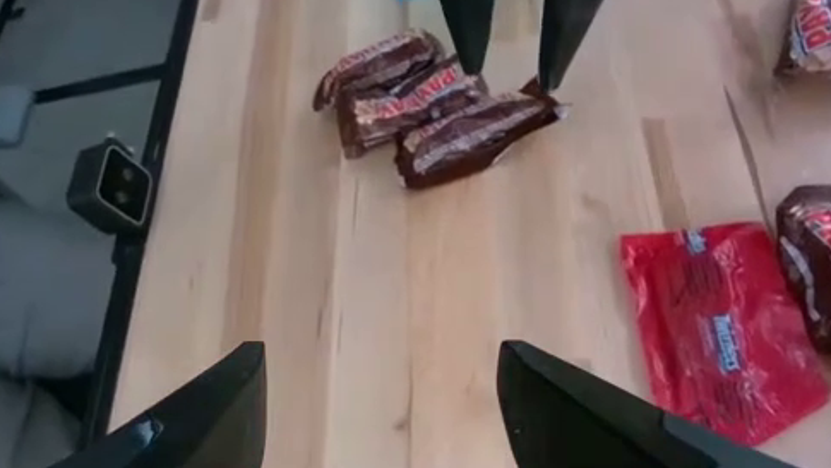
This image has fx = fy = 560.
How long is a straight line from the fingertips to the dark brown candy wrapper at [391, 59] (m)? 0.293 m.
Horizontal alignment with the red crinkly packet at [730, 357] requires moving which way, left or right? Right.
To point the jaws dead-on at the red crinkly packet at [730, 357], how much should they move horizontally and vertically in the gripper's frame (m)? Right by 0.156 m, down by 0.062 m.
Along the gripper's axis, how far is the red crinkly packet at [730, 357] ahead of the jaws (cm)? 11.8 cm.
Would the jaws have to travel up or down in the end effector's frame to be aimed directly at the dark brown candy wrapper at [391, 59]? Up.
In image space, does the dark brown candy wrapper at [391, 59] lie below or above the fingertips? Above.
